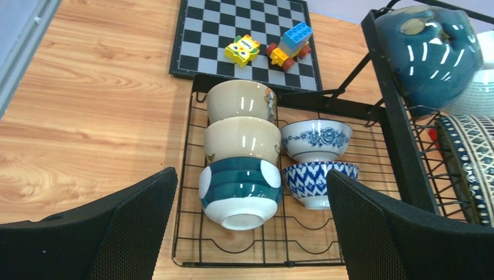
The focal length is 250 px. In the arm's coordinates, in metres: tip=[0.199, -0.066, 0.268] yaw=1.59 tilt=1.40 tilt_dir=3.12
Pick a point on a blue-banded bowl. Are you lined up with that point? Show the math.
Blue-banded bowl: pixel (240, 189)
Going straight down, the gripper lands at: (205, 237)
Gap right in the image: about 0.026 m
Gap up in the image: about 0.041 m
Image right, in the arm's axes = (cos(yaw), sin(yaw)) = (cos(1.59), sin(1.59)) = (-0.019, 1.000)
Image up, in the arm's axes = (-sin(yaw), cos(yaw)) = (-1.000, -0.019)
Move = gap right * image right + gap up * image up = 0.026 * (-0.019, 1.000) + 0.041 * (-1.000, -0.019) = (-0.041, 0.025) m
New position = tip + move = (0.199, -0.066) + (-0.041, 0.025) = (0.158, -0.041) m
Length of the move = sqrt((-0.041)^2 + 0.025^2) = 0.048 m
Lined up (within 0.02 m)? 0.048 >= 0.02, so no
